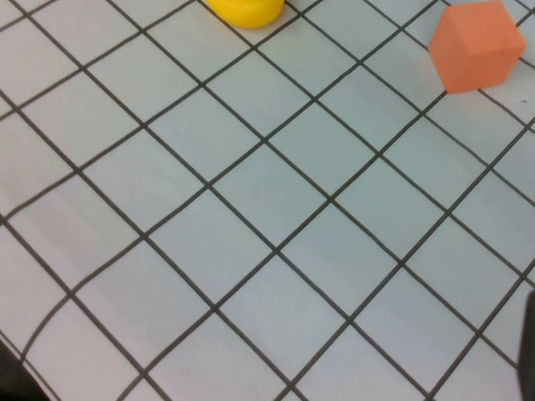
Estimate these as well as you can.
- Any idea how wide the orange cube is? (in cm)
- 5.4 cm.
